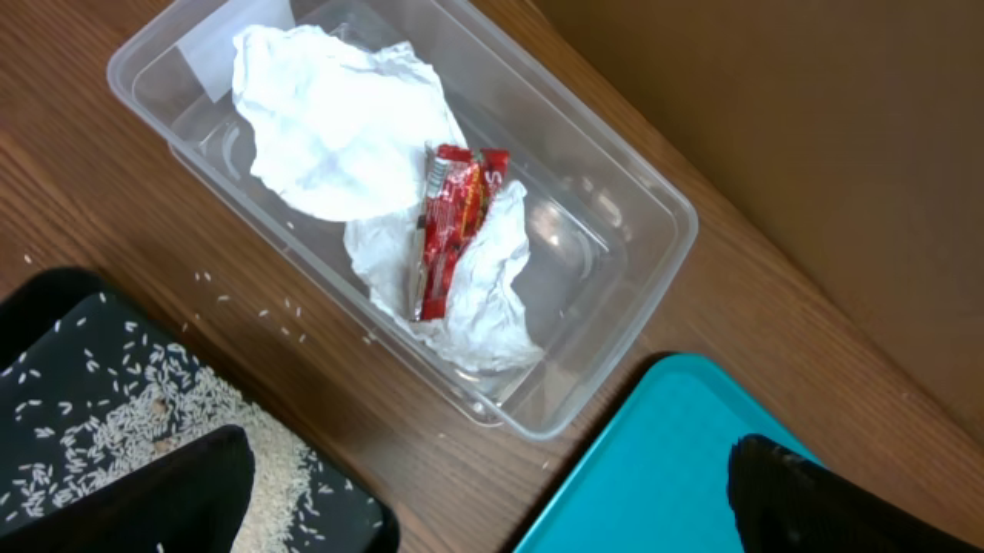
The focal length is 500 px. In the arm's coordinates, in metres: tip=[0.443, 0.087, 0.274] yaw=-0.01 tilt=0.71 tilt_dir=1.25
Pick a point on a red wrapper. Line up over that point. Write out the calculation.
Red wrapper: at (466, 174)
Spot straight below the gripper: (392, 401)
Offset right in the picture ≈ 0.042 m
Offset up in the picture ≈ 0.161 m
Picture right, in the arm's axes = (cos(yaw), sin(yaw)) = (cos(-0.01), sin(-0.01)) = (1.000, -0.010)
Picture up, in the arm's axes = (-sin(yaw), cos(yaw)) = (0.010, 1.000)
Move = offset right * picture right + offset up * picture up = 0.042 * (1.000, -0.010) + 0.161 * (0.010, 1.000) = (0.044, 0.161) m
New position = tip + move = (0.443, 0.087) + (0.044, 0.161) = (0.487, 0.248) m
Length of the move = sqrt(0.044^2 + 0.161^2) = 0.167 m
Already lined up (within 0.02 m)? 0.167 >= 0.02, so no
